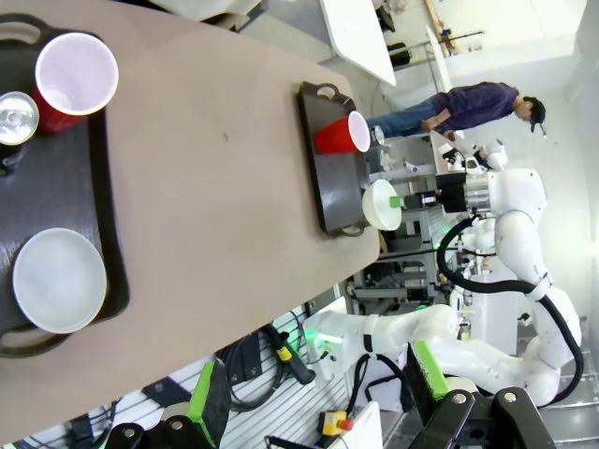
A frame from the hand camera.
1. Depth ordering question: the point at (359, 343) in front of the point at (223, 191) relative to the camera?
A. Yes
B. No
B
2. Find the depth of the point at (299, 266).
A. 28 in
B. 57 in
A
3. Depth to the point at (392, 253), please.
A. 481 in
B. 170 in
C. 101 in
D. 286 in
C
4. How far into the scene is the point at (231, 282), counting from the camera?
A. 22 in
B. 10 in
A
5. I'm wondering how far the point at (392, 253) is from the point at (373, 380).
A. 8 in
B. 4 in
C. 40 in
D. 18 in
C
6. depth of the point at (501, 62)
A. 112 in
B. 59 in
A
